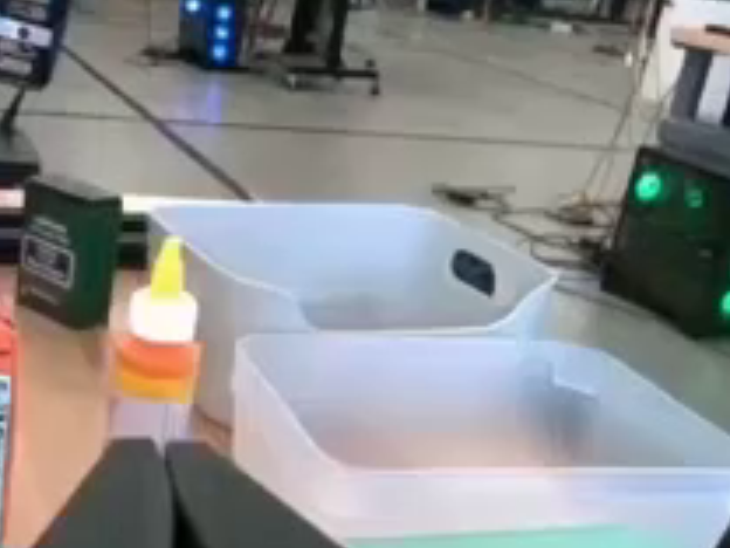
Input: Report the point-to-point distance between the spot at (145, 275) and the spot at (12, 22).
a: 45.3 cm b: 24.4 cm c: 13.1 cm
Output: b
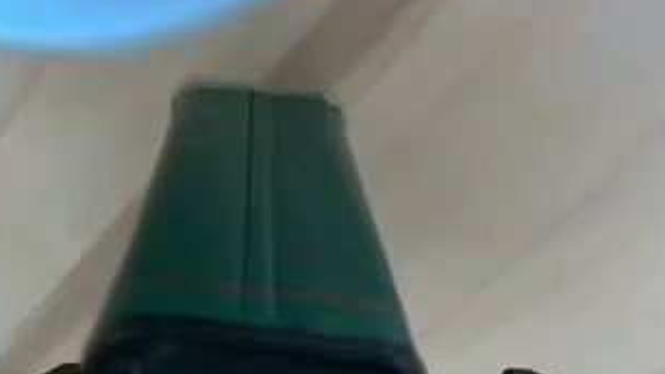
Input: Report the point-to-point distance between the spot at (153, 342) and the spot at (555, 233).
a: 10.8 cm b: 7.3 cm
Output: a
